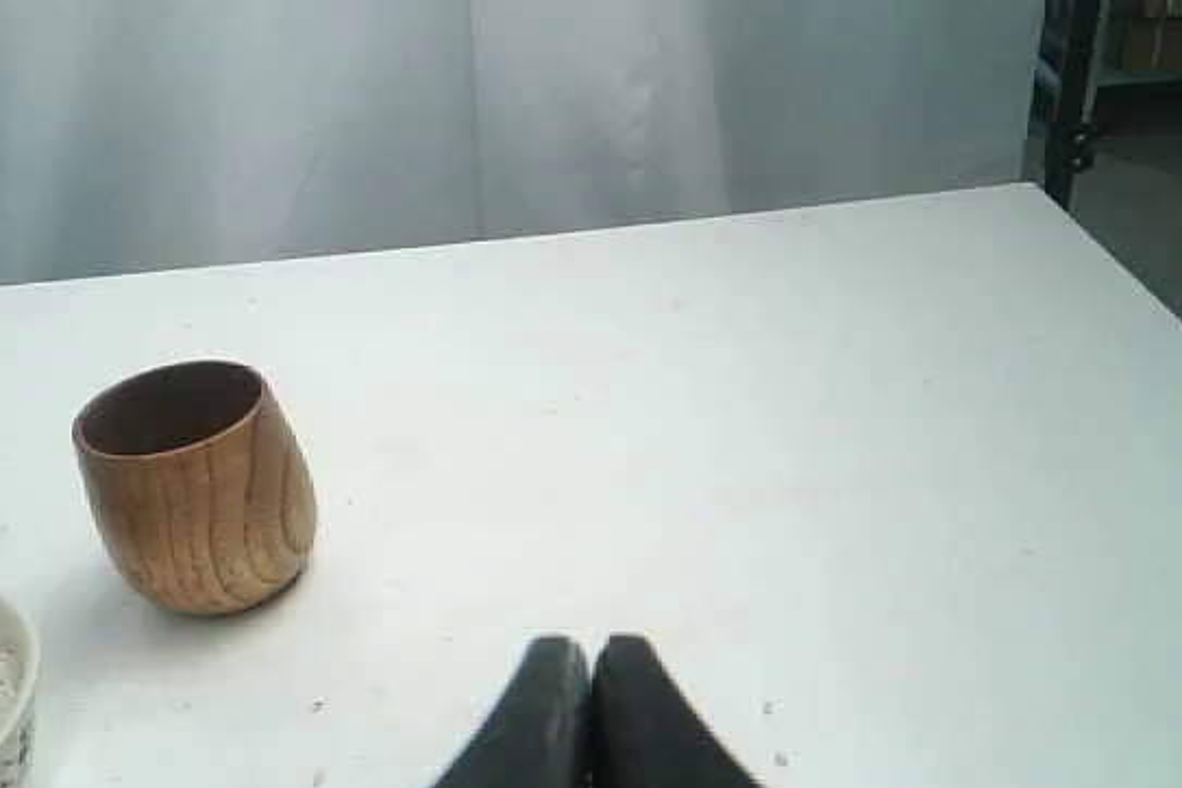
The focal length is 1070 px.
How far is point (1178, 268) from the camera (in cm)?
212.7
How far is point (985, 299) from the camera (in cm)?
56.3
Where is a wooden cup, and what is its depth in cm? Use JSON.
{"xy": [194, 473], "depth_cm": 36.0}
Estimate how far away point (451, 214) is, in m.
0.865
